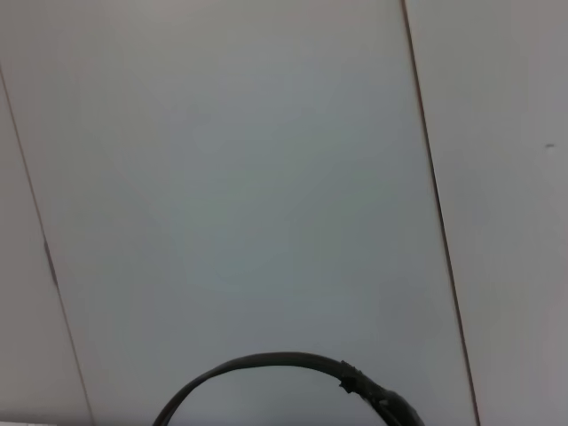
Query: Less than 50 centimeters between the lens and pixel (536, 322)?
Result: Yes.
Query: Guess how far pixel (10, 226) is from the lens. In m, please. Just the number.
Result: 0.564
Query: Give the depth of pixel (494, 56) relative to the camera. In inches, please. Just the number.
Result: 14.0
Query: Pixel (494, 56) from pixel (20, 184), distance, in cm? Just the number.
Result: 45.3
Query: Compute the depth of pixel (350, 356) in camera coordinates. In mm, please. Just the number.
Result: 439
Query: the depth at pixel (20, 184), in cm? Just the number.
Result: 54.6
